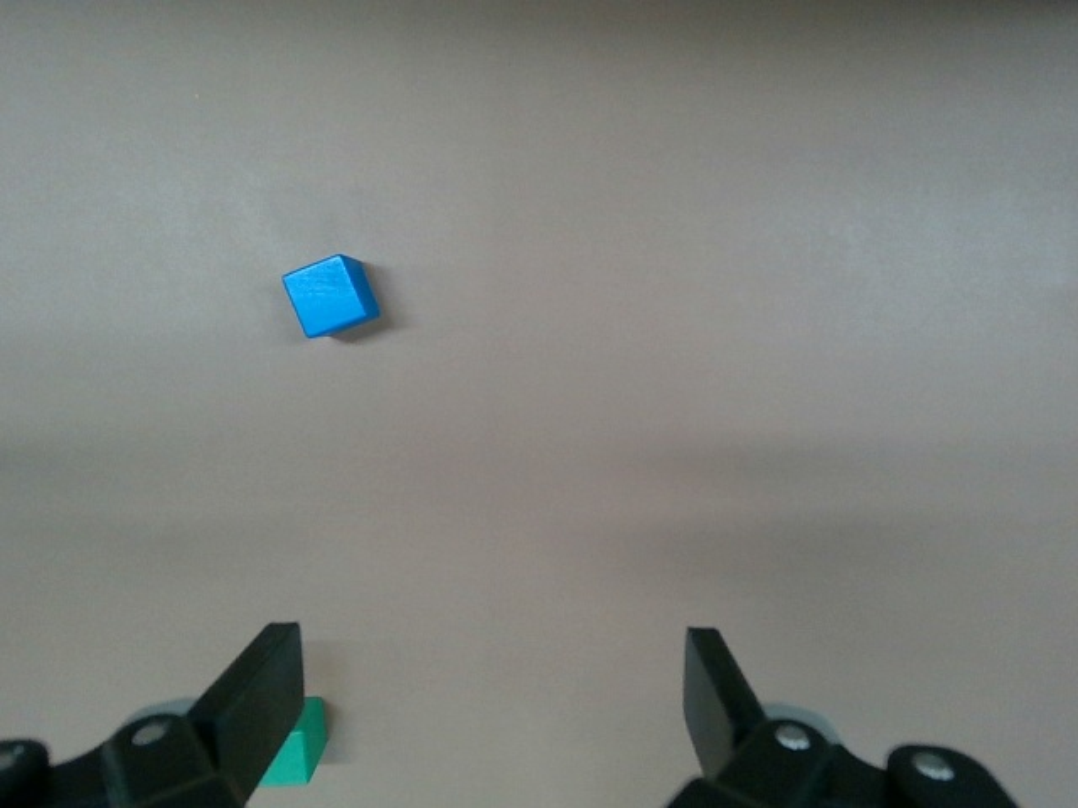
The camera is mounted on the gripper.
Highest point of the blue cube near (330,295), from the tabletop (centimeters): 5.3
